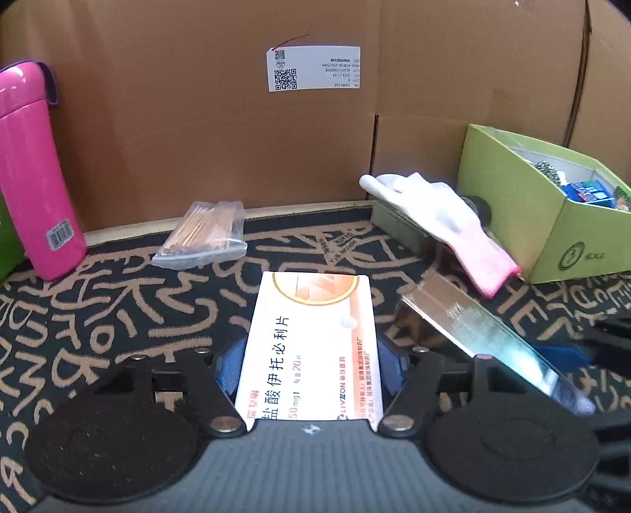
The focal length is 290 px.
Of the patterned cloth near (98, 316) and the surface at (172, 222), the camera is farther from the surface at (172, 222).
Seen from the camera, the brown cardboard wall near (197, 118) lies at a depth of 212 mm.
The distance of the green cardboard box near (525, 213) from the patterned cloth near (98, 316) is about 341 mm.
